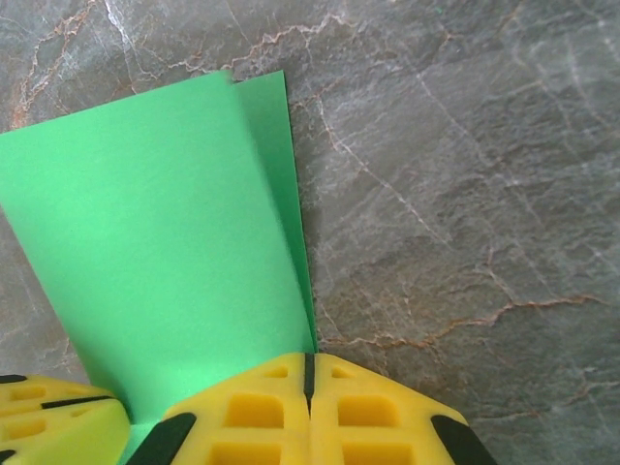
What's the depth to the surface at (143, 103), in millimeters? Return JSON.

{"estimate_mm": 100}

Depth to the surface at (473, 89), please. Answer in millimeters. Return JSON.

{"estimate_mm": 67}

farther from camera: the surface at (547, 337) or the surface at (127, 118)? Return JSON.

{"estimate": "surface at (127, 118)"}

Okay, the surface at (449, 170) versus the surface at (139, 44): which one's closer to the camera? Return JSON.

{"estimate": "surface at (449, 170)"}

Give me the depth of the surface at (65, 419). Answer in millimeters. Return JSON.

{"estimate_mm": 113}

